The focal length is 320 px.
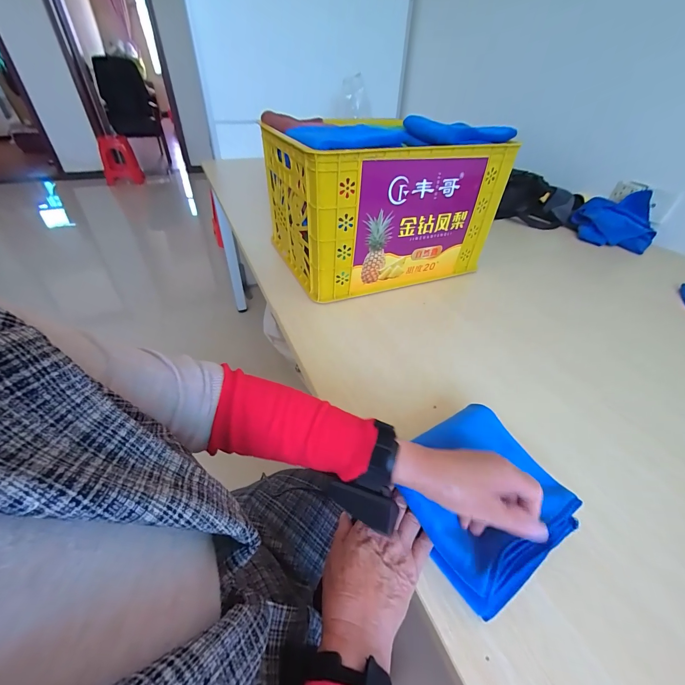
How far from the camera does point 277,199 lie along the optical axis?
0.80 metres

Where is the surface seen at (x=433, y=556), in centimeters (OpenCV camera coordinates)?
(9.3, 21.9, 32.7)

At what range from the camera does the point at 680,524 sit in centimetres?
38.3

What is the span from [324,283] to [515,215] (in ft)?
3.33

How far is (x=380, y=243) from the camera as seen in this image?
0.67 m

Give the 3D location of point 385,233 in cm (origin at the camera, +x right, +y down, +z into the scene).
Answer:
(8.9, -22.5, 66.0)

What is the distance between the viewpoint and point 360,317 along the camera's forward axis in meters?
0.66

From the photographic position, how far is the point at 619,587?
31.9 cm

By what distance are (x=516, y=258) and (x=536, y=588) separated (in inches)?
39.47

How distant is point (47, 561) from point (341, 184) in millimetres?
579

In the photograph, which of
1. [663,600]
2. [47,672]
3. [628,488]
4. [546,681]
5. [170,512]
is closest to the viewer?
[47,672]

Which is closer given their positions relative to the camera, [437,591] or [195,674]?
[195,674]

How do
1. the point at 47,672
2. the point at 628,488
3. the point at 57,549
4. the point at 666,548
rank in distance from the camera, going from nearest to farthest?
the point at 47,672, the point at 57,549, the point at 666,548, the point at 628,488

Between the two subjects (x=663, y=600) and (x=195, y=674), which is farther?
(x=663, y=600)

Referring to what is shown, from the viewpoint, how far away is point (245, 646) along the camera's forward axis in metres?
0.16

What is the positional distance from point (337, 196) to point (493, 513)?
52.6cm

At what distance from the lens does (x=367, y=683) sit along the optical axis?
8.76 inches

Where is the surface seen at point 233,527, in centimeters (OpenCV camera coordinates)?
(-6.8, 11.5, 19.8)

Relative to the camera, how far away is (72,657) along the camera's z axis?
12.7 cm

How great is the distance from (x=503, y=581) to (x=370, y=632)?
0.13 m

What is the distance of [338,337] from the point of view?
2.119 ft

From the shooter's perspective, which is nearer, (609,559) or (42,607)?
(42,607)

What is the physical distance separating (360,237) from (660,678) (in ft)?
2.21
